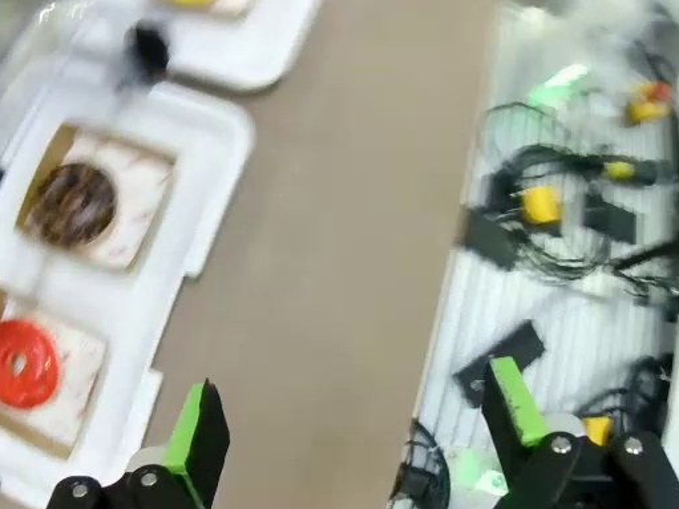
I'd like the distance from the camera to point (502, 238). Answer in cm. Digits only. 70.1
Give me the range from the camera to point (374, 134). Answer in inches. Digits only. 21.4
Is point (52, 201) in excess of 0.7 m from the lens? No
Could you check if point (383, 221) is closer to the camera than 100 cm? Yes
